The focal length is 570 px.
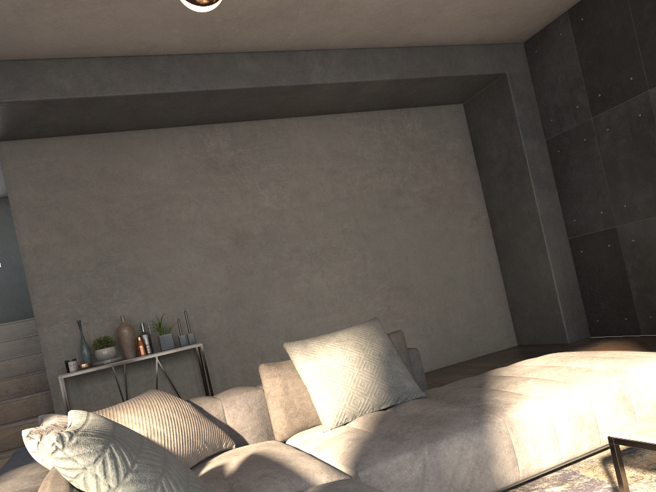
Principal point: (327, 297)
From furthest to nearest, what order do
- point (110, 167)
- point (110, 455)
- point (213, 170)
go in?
point (213, 170)
point (110, 167)
point (110, 455)

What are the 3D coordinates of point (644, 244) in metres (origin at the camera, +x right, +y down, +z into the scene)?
(2.77, -0.47, 4.95)

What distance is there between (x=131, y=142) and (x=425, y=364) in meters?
3.51

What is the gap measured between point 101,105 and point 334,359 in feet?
9.86

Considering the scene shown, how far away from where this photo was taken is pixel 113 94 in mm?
4193

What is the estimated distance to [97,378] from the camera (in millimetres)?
4653

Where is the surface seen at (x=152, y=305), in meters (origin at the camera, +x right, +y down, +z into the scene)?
(-1.51, 0.07, 4.87)

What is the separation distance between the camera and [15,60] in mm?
3971

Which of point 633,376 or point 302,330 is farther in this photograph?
point 302,330

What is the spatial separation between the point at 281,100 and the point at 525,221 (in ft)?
8.96

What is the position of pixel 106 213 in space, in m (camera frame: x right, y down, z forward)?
(-1.88, -0.71, 4.80)

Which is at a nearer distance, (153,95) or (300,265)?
(153,95)

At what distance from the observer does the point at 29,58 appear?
4.00 metres

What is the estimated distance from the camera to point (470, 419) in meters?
2.17

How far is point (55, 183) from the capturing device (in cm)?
468

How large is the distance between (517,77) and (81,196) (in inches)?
169

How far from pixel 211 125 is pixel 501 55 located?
2.94 meters

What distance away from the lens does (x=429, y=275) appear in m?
5.93

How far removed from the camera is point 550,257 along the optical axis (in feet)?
18.4

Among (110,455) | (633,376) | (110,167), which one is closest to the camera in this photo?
(110,455)

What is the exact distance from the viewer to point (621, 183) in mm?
5030

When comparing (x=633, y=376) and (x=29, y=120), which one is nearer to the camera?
(x=633, y=376)

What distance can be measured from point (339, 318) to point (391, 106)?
7.47 ft
